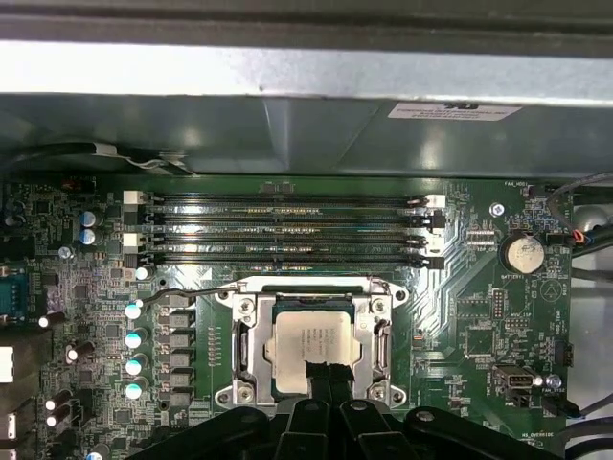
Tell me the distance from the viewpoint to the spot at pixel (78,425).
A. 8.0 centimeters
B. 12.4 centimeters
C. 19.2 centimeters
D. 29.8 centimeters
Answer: C.
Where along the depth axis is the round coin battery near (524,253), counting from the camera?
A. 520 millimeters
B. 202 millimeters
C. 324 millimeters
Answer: B.
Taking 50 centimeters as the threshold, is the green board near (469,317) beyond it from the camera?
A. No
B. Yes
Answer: A.
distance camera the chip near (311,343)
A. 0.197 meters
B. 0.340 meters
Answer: A.
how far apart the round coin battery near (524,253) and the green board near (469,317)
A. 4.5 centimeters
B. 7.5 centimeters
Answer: A.
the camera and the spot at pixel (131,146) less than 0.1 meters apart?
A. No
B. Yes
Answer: A.
